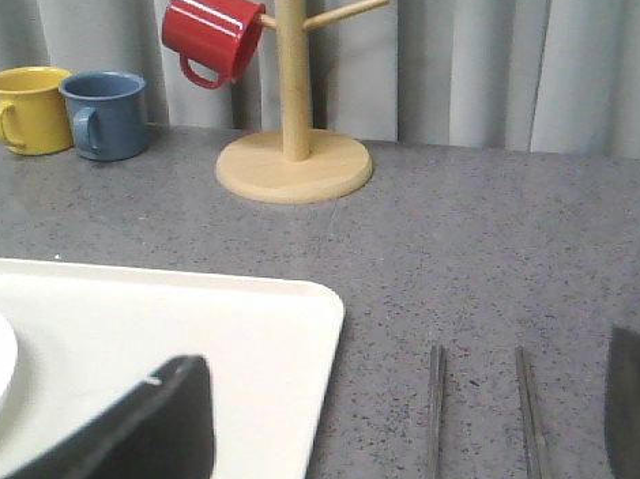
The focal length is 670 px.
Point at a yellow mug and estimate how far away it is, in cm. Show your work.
Position in the image: (29, 121)
Endpoints: (27, 67), (30, 154)
Span in the image = √((30 − 27)² + (154 − 67)²) = 87 px
True span ≈ 9.1 cm
Distance from the camera = focal length × true span ÷ span in the image = 670 × 9.1 ÷ 87 = 70.1 cm
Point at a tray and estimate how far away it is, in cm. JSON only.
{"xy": [96, 327], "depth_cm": 43.9}
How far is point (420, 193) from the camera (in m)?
0.622
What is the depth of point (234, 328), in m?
0.444
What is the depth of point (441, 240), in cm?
55.5
